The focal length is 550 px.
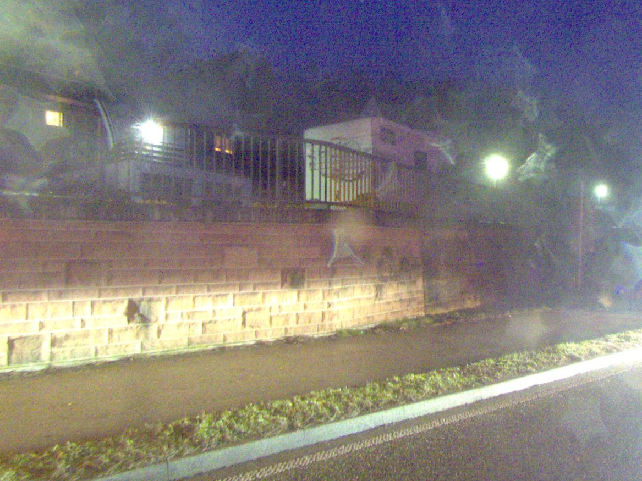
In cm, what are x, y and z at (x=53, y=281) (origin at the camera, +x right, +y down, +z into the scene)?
(-280, 42, 610)

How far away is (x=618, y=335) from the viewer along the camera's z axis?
300 inches

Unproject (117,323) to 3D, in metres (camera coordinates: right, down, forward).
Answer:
(-2.28, 0.90, 6.44)

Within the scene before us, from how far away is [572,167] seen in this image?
3534 centimetres

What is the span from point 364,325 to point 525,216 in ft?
34.9

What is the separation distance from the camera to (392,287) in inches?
373

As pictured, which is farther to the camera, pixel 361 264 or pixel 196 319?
pixel 361 264

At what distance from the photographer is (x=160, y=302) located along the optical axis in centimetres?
666

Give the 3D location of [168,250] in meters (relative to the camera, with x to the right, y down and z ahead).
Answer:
(-1.81, 0.12, 6.77)

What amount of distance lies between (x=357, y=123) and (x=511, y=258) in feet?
18.6

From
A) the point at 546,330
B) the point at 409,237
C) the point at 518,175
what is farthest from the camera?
the point at 518,175

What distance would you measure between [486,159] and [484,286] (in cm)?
6008

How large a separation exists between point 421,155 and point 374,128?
2598 mm

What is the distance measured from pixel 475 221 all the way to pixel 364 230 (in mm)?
5070

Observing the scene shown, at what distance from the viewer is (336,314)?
8.04 metres

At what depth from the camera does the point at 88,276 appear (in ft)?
20.6

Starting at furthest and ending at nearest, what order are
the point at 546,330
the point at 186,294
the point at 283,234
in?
the point at 546,330 → the point at 283,234 → the point at 186,294

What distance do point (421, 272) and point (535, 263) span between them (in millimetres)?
8048

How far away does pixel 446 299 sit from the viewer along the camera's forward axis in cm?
1124

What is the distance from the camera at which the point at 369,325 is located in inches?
347

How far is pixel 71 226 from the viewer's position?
622 cm

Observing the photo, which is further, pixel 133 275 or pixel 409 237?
pixel 409 237

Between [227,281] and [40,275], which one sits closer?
[40,275]
